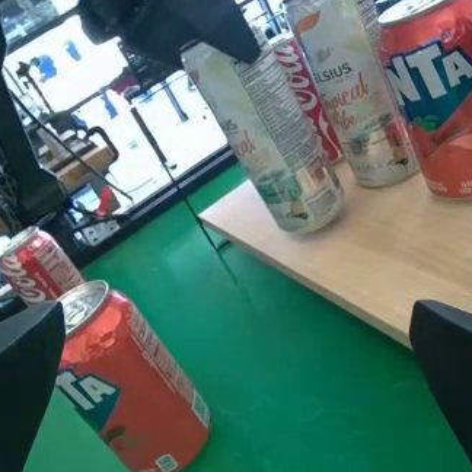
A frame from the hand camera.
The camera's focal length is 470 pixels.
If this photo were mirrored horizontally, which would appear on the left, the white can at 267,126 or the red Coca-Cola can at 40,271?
the white can
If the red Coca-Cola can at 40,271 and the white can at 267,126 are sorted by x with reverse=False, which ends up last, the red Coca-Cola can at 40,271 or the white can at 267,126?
the white can
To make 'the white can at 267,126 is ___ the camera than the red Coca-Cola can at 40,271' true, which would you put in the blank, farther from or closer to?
closer to
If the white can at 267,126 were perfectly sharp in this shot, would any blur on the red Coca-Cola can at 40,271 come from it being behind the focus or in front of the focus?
behind the focus
